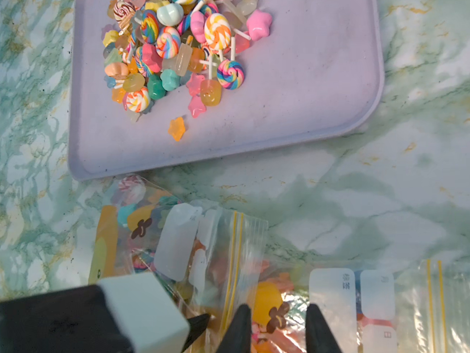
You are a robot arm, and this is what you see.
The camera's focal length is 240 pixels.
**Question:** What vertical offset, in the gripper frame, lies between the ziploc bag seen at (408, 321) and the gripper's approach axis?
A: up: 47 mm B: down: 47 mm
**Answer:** B

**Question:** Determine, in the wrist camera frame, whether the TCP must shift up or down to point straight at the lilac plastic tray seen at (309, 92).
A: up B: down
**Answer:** A

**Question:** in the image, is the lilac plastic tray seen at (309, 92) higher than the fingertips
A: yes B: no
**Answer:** A

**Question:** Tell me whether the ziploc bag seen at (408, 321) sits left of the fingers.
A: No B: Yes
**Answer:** A

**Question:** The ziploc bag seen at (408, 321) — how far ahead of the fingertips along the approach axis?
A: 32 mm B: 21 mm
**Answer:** A

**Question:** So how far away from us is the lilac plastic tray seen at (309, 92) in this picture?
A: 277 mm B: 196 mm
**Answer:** B

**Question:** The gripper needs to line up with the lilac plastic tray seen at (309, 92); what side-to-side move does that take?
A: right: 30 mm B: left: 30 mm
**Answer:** A

